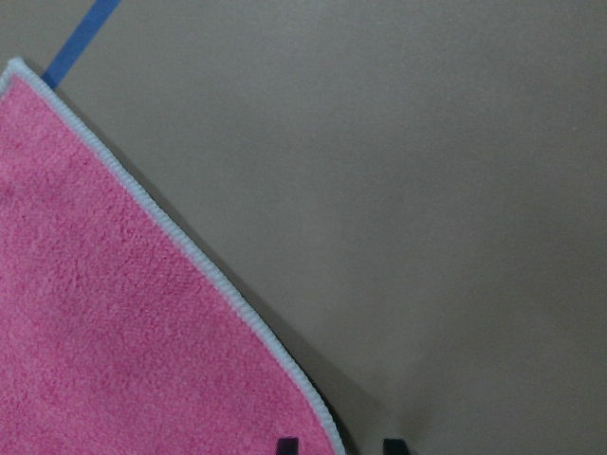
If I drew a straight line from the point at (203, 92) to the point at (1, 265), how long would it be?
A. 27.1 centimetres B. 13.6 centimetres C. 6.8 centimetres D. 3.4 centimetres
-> B.
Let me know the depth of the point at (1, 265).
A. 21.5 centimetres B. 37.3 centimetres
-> A.
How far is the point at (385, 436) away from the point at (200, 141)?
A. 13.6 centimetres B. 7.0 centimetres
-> A.
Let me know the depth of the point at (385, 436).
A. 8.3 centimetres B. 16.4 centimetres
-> B.
